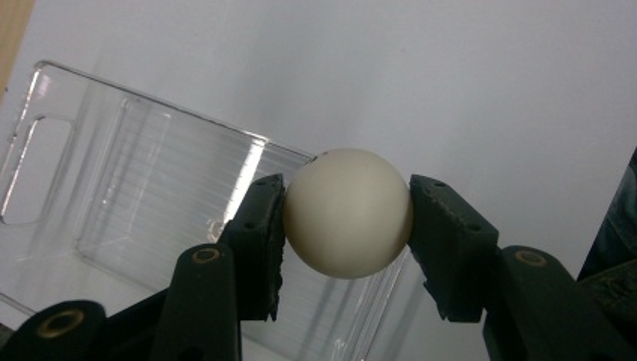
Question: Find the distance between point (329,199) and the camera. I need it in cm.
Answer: 8.0

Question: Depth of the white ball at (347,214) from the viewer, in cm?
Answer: 7.8

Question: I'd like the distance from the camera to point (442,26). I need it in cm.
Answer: 24.4

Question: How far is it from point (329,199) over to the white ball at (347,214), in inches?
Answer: 0.2

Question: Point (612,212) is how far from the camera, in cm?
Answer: 31.6

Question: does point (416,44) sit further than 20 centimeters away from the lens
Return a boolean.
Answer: True

